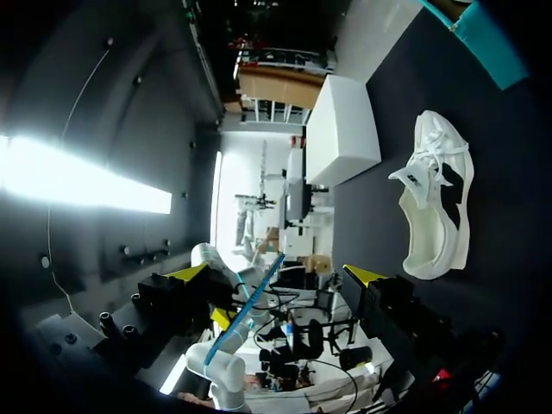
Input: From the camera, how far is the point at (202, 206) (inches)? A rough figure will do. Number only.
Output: 182
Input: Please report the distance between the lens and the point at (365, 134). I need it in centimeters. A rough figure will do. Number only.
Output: 45
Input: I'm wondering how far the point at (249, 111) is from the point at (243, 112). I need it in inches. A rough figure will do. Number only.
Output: 7
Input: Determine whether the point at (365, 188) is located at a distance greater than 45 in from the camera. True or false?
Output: false
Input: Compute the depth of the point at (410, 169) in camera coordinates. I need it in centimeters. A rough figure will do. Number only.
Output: 20
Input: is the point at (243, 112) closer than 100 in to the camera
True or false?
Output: false
